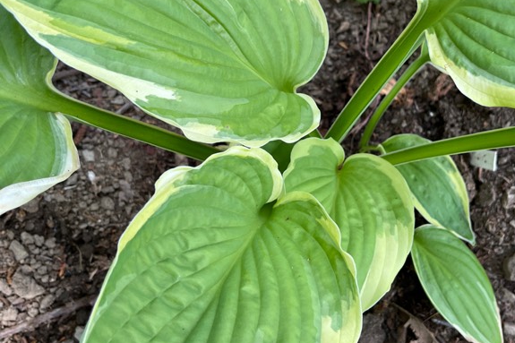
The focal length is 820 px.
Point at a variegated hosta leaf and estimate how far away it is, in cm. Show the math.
Location: (358, 209)
Endpoints: (315, 139), (398, 271)
Size in the image = √((398 - 315)² + (271 - 139)²) = 156 px
Physical size ≈ 7.3 cm
Distance = focal length × physical size / size in the image = 820 × 7.3 / 156 = 38.4 cm
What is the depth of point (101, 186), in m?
0.45
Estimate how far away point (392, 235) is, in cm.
38.4
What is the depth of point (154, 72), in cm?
34.1
